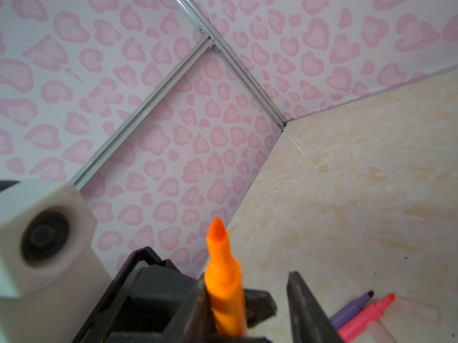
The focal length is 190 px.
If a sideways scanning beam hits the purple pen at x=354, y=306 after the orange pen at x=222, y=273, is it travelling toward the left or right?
right
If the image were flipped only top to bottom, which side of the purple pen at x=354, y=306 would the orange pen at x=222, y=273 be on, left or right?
left
